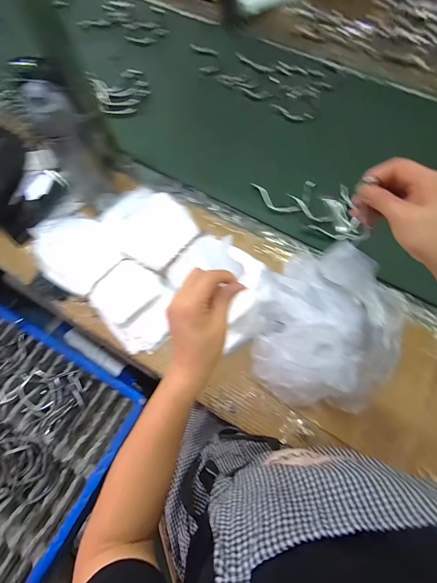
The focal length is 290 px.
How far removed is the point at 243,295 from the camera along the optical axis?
1.666ft

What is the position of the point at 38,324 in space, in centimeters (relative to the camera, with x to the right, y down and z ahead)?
(-58.3, 10.5, 94.7)

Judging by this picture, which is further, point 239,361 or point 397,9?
point 397,9

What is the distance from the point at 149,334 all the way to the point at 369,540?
0.394m

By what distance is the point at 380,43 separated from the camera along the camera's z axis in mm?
715

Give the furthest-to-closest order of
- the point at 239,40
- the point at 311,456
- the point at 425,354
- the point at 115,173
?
the point at 239,40, the point at 115,173, the point at 425,354, the point at 311,456

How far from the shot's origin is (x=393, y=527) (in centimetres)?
20.9

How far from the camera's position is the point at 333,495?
0.812 feet

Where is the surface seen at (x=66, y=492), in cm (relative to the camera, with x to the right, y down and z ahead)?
(-33.1, 43.9, 63.8)

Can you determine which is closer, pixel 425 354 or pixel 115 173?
pixel 425 354

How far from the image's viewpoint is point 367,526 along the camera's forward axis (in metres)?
0.213

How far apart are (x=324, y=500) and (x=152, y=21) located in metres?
1.105

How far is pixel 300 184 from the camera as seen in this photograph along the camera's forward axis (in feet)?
1.990

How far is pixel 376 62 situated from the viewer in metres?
0.697

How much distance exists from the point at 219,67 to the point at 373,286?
2.225 ft

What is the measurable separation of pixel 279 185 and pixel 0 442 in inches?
32.49

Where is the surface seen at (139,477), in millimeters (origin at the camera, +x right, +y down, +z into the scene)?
(-83, 196, 307)

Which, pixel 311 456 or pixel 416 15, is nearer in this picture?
pixel 311 456

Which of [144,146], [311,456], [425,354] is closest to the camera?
[311,456]

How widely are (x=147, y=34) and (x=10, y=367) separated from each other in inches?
36.87

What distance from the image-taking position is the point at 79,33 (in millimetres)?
792

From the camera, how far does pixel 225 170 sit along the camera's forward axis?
26.09 inches

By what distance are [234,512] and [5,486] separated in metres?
0.631
